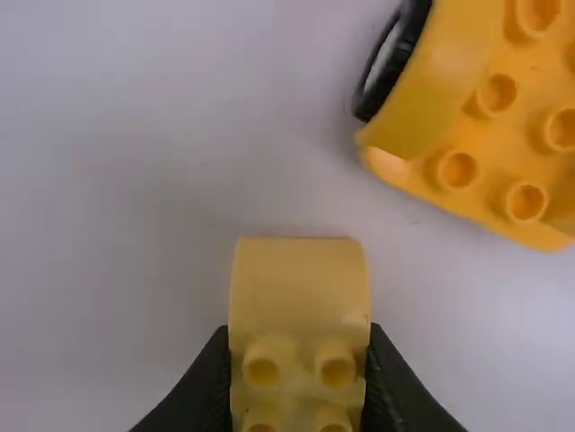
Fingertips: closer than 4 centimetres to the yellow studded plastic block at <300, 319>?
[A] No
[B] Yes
[B]
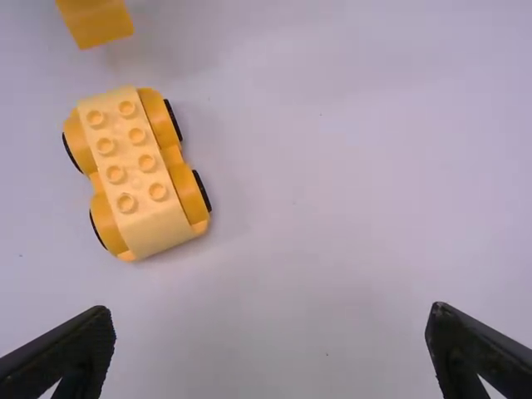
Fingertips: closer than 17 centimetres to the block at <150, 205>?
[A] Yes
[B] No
[A]
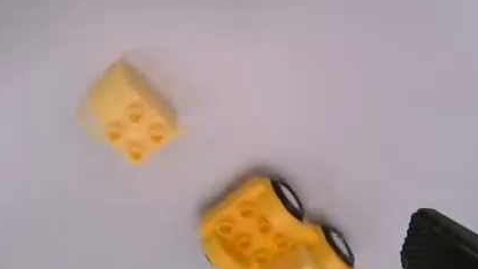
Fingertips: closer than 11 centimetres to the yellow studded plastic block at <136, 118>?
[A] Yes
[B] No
[B]
